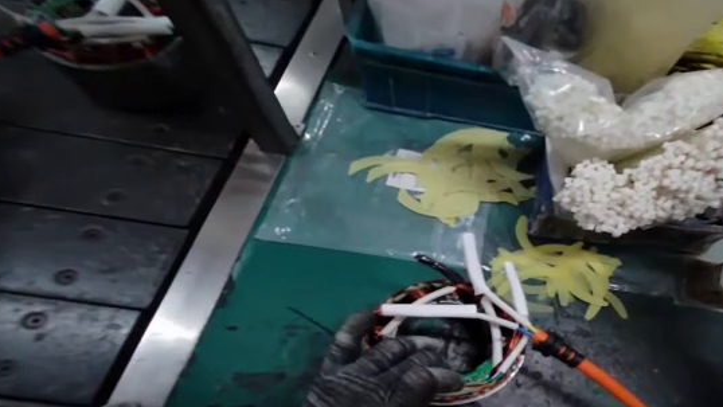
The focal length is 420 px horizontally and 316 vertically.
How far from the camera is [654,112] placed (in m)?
0.276

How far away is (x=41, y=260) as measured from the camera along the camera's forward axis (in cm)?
44.3

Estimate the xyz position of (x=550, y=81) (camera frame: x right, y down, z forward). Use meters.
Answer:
(0.128, -0.109, 0.297)

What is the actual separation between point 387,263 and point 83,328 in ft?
0.844

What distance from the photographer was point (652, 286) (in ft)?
1.131

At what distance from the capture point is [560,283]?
1.163 feet

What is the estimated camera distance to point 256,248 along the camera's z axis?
410 millimetres

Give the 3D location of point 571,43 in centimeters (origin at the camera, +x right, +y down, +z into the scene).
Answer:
(18.2, -18.1, 38.8)

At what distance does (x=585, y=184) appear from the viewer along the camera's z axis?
284 millimetres

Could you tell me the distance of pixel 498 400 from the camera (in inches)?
11.64

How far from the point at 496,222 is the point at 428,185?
84 millimetres

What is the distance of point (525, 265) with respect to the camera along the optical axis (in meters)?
0.371

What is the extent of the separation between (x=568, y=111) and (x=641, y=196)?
93 millimetres

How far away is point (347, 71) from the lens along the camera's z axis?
54.9cm

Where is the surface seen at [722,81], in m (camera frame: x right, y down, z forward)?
(0.249, -0.117, 0.279)
